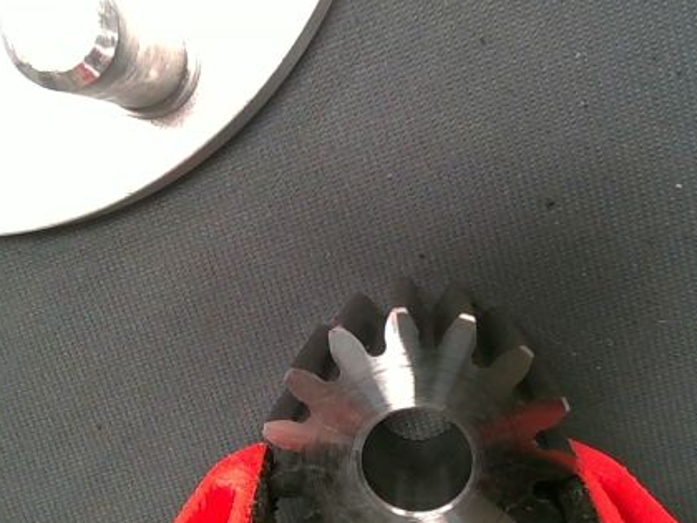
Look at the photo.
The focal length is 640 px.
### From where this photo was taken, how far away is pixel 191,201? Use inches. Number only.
4.2

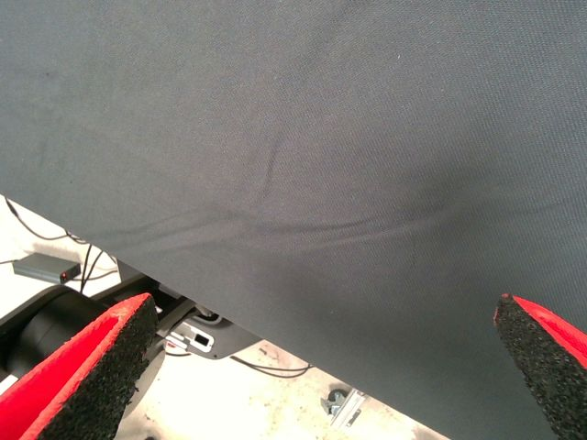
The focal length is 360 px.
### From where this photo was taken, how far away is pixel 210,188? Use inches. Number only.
7.1

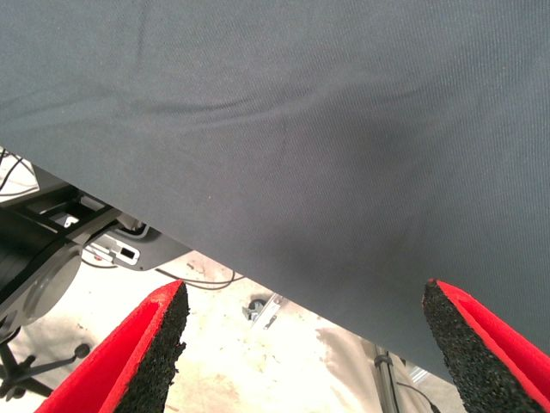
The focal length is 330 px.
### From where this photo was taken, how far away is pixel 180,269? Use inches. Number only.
66.3

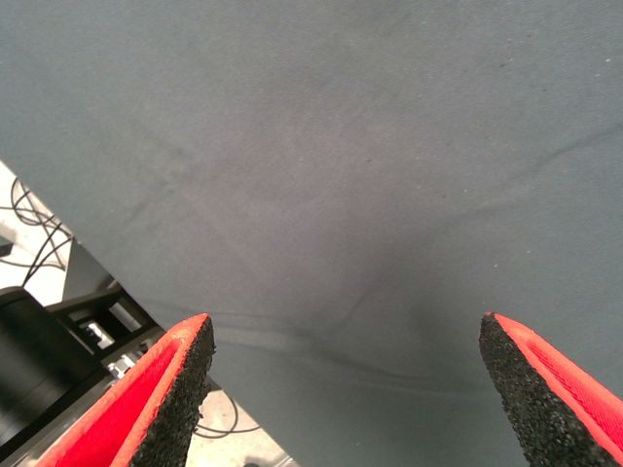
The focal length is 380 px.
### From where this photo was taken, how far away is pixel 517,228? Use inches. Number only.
7.1

